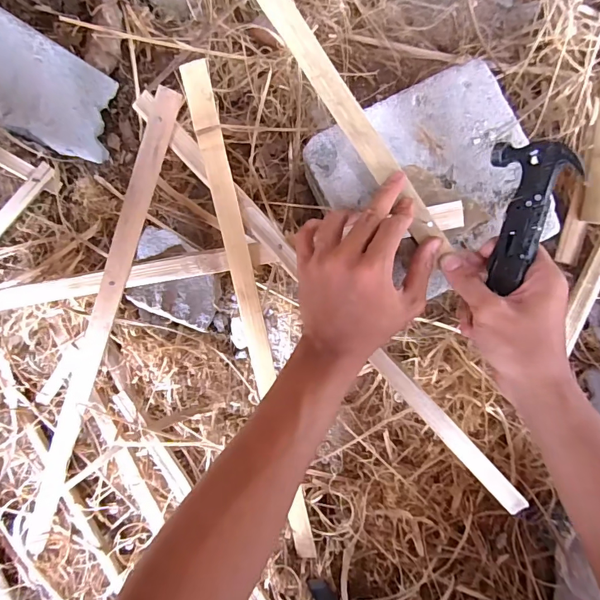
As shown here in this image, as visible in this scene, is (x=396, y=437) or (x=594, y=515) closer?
(x=594, y=515)

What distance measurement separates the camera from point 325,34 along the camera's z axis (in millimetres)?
480

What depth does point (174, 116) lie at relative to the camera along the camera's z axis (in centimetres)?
36.7

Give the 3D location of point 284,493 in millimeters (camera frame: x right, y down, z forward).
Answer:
(-12, 140, 312)

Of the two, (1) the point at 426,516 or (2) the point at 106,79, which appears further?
(1) the point at 426,516

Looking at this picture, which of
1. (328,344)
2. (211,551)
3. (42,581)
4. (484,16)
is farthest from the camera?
(484,16)

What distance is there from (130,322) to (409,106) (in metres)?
0.367

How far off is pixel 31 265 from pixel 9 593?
0.359 meters

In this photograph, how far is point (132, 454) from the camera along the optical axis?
1.520 ft

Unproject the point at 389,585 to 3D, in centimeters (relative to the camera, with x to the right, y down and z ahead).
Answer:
(9.9, 31.7, 48.9)

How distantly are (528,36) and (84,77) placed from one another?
1.635 feet

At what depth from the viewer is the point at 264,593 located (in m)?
0.475

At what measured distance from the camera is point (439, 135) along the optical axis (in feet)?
1.332

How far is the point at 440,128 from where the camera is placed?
40.7cm

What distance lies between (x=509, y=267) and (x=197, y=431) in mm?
361

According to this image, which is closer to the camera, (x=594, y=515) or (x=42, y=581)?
(x=594, y=515)

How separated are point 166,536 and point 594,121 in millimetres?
545

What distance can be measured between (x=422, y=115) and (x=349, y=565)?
0.489m

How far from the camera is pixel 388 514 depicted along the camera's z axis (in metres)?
0.490

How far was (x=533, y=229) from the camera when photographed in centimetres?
34.4

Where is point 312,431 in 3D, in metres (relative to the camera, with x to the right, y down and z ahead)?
(0.009, 0.100, 0.328)

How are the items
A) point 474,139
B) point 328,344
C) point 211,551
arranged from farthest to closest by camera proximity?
point 474,139
point 328,344
point 211,551

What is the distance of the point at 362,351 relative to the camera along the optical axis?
34.7 centimetres
